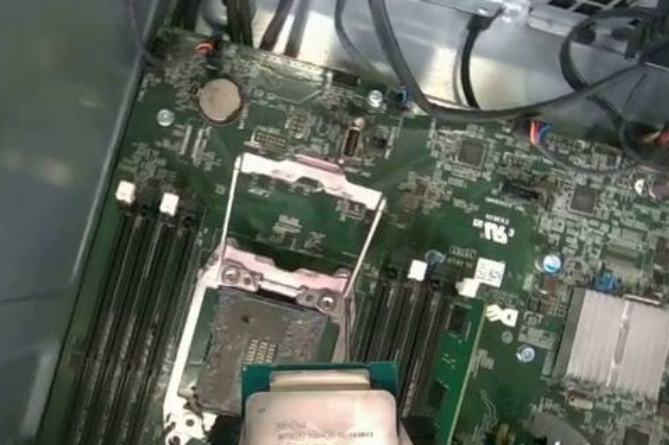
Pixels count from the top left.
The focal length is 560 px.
Q1. Determine whether the finned heatsink is narrower than 10 centimetres. Reply YES or NO.
A1. YES.

